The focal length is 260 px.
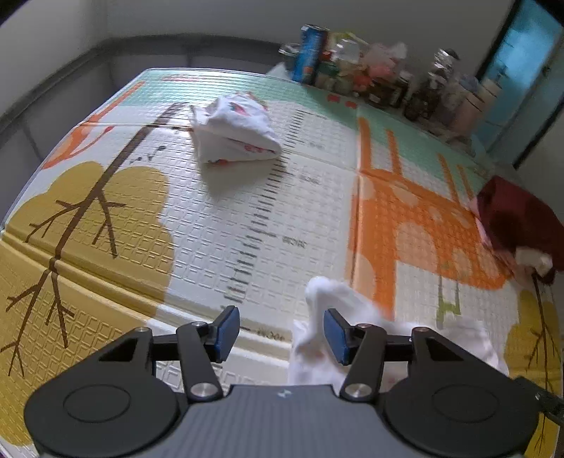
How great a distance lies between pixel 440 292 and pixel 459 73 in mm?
742

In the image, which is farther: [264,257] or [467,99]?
[467,99]

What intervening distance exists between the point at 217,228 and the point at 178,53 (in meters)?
1.400

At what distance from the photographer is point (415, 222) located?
1.214 feet

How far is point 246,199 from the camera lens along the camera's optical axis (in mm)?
328

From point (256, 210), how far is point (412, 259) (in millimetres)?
218

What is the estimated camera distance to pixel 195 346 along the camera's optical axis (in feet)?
0.266

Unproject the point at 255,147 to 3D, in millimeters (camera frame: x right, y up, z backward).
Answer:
(-38, 145, -355)

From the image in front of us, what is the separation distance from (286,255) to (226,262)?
0.067 meters

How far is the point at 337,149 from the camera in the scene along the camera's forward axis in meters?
0.438

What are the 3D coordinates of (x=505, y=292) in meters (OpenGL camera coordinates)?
(0.398, -0.076, -0.341)

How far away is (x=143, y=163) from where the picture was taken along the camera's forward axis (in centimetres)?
34.1

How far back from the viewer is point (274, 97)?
0.503 metres

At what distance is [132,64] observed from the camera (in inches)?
43.37

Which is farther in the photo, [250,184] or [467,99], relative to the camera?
[467,99]

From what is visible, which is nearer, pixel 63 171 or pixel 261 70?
pixel 63 171

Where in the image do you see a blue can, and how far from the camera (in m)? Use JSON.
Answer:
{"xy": [310, 53], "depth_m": 0.501}

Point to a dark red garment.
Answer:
(518, 218)

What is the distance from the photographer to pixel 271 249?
29.8 cm
